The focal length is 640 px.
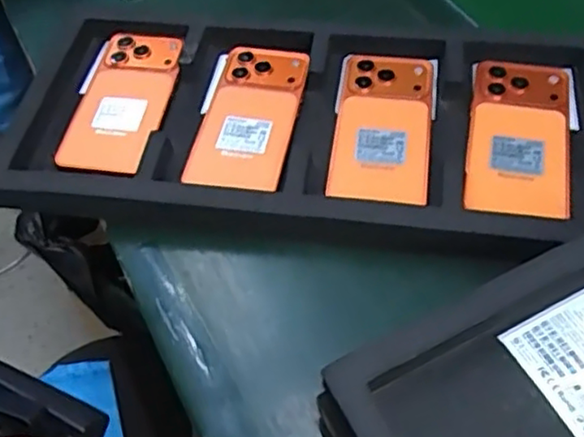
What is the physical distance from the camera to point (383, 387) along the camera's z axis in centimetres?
37.6

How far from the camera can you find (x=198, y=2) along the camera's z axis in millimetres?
685

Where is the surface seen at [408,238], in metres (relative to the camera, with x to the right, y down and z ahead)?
(0.084, 0.015, 0.465)

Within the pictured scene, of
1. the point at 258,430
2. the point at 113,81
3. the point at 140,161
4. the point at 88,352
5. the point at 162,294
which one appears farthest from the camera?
the point at 88,352

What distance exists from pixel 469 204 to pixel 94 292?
0.470 metres

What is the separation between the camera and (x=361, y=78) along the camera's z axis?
1.825 feet

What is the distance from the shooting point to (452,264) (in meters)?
0.463

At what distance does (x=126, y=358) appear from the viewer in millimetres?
762

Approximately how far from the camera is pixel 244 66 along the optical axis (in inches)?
22.46

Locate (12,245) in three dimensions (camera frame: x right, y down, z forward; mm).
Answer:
(-574, 55, 1318)

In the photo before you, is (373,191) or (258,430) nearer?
(258,430)

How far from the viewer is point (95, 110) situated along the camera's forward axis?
55.2 centimetres

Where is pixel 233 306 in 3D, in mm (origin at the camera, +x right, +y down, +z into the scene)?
(-42, 64, 463)

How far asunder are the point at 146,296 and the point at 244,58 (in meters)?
0.239

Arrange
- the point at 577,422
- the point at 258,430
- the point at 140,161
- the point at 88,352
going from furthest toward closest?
the point at 88,352 → the point at 140,161 → the point at 258,430 → the point at 577,422

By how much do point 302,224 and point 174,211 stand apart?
9.7 centimetres

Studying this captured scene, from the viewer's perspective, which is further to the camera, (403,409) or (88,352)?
(88,352)

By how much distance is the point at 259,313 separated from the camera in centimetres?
46.3

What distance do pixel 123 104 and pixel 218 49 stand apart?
102 mm

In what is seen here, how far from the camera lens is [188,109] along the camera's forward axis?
55.0 cm

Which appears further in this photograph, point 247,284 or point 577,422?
point 247,284

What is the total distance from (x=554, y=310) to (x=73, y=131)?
1.306 feet

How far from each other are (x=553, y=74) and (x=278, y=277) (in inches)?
11.53
